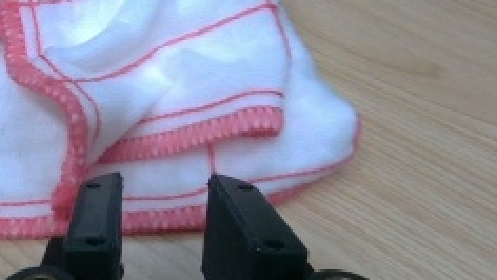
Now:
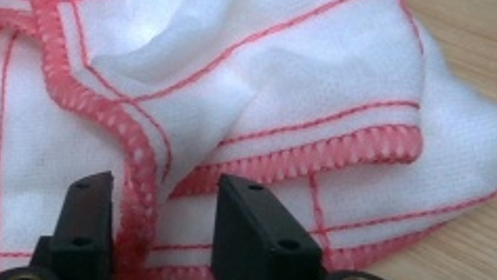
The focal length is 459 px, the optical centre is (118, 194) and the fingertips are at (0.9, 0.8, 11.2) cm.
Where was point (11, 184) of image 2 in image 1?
out of view
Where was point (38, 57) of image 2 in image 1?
[2, 49]
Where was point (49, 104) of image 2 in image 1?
[9, 86]
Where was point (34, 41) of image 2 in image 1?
out of view
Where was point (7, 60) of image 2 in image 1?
out of view
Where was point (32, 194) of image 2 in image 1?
out of view
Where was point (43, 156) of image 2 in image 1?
[3, 127]
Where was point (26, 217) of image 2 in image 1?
out of view
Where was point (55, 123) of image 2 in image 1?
[14, 101]
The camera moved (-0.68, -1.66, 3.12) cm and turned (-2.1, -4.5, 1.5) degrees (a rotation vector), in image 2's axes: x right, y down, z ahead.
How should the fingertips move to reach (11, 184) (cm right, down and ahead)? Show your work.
Same point in image 1: out of view, so can't triangulate
Depth ≈ 11.9 cm
Right of the camera = (x - centre x) × depth / focal length = (11 - 118) × 11.9 / 459 = -2.8 cm
Down from the camera = (y - centre y) × depth / focal length = (184 - 194) × 11.9 / 459 = -0.3 cm
Offset = (right, down, depth) - fingertips = (-2.8, -0.3, 11.9) - (0.9, 0.8, 11.2) = (-3.7, -1.1, 0.7) cm
Is that point where the fingertips would close? maybe
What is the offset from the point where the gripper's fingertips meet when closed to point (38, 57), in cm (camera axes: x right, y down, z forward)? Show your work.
Same point in image 1: (2, 49)
Lens distortion: small
Corrected for the turn = (2, 49) rotated by (2.1, 4.5, -1.5) degrees = (35, 36)
Shift in y = 36 - 57 = -21 px
Pixels from centre = 36 - 194 = -158 px
Depth = (focal length × move down - pixels from centre × move ahead) / shift = (459 × (-1.66) - (-158) × 3.12) / (-21) = (-761.94 - (-492.96)) / (-21) = -268.98 / (-21) = 12.8 cm
Right of the camera = (x - centre x) × depth / focal length = (38 - 118) × 12.8 / 459 = -2.2 cm
Down from the camera = (y - centre y) × depth / focal length = (57 - 194) × 12.8 / 459 = -3.8 cm
Offset = (right, down, depth) - fingertips = (-2.2, -3.8, 12.8) - (0.9, 0.8, 11.2) = (-3.1, -4.6, 1.6) cm
Is that point where the fingertips would close? no
